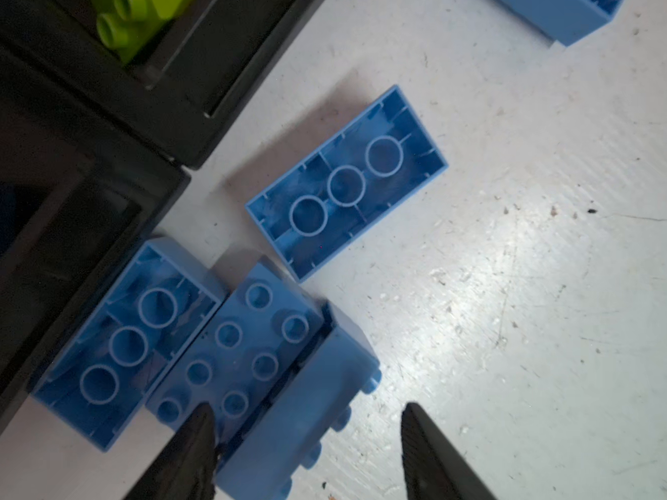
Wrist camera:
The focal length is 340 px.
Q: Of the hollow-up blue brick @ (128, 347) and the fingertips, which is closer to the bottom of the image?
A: The fingertips are nearer the bottom of the image than the hollow-up blue brick @ (128, 347).
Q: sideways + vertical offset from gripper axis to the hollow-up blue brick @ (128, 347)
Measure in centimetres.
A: 6.1 cm left and 0.1 cm up.
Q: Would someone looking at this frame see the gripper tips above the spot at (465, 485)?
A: Yes.
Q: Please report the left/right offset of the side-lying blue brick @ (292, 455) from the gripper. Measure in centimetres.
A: 0.4 cm left, more or less.
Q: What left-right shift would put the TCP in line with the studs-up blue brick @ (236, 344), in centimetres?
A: Something like 2.3 cm left.
